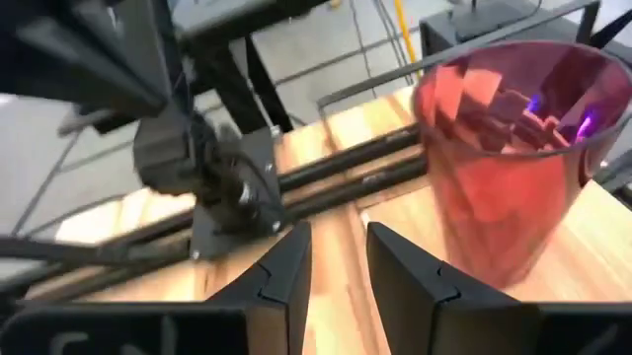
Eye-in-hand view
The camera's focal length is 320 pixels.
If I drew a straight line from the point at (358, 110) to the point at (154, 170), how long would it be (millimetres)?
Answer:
around 336 millimetres
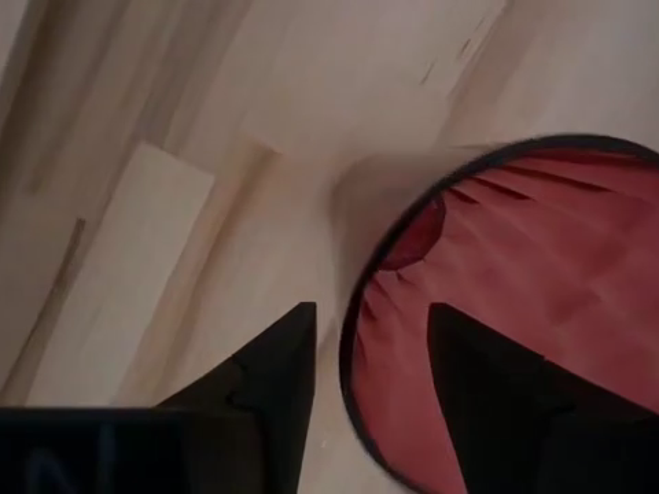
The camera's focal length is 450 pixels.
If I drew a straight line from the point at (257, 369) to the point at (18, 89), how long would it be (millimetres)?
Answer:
around 219 millimetres
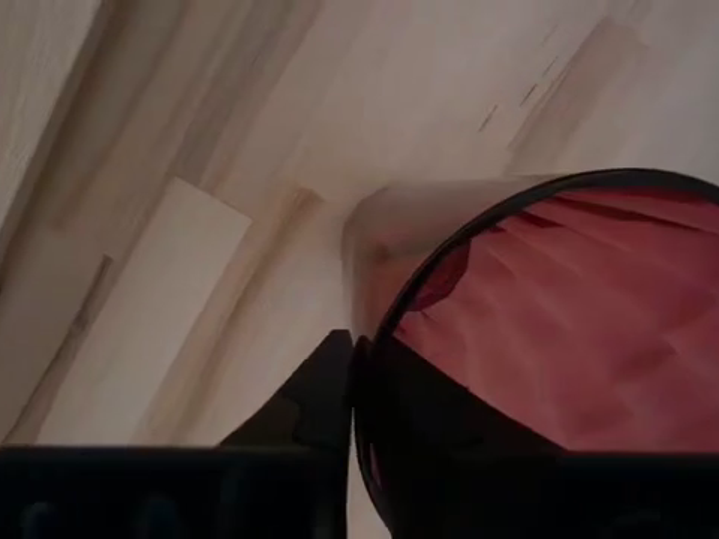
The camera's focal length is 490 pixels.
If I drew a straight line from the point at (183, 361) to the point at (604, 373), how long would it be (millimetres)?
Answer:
around 192 millimetres
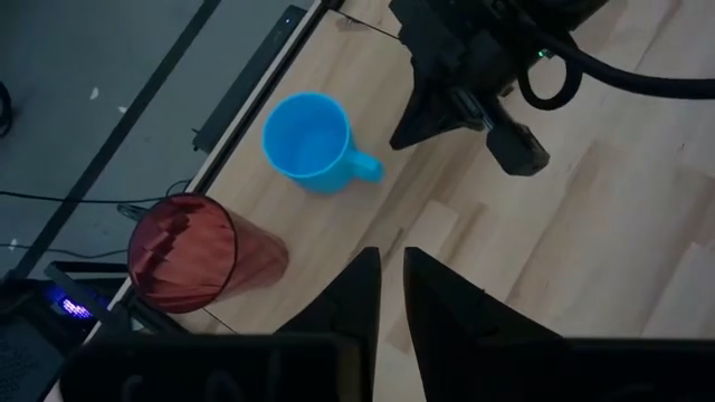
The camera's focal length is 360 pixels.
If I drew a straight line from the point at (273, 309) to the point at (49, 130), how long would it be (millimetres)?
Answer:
around 1669 millimetres
